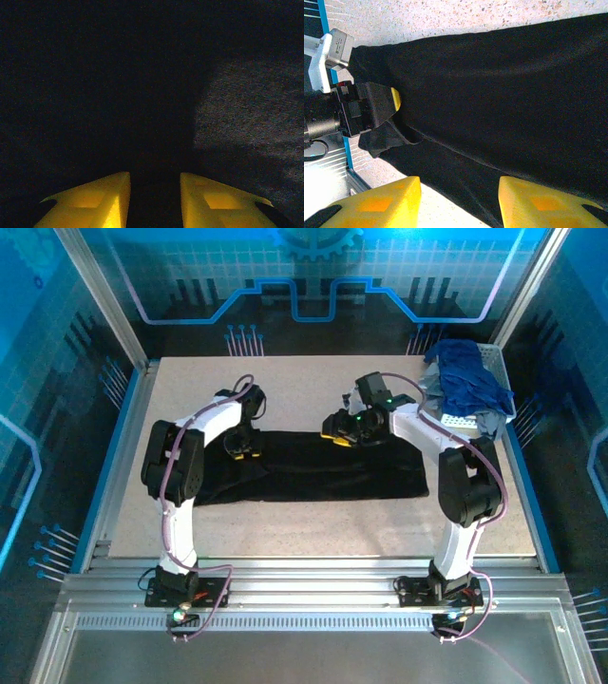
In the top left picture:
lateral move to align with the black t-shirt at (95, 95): Left 27 mm.
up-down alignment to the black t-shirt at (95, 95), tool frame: Up 42 mm.
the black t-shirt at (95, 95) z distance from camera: 82 mm.
